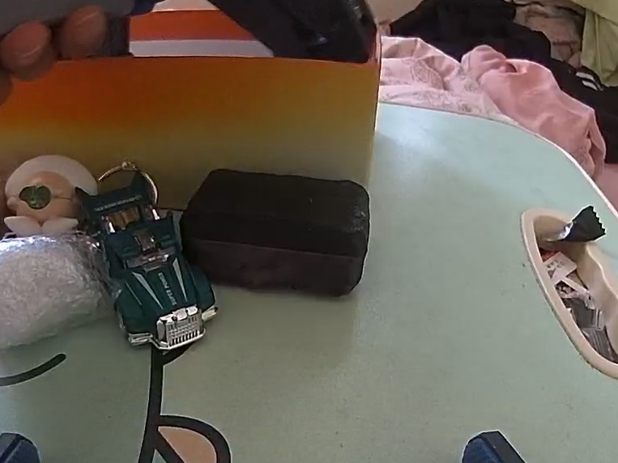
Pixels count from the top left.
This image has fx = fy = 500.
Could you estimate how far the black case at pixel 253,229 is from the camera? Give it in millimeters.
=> 159
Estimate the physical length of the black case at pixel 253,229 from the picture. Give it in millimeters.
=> 61
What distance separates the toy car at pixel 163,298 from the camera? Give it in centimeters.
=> 14.4
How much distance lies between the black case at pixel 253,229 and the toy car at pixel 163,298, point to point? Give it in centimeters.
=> 3.7
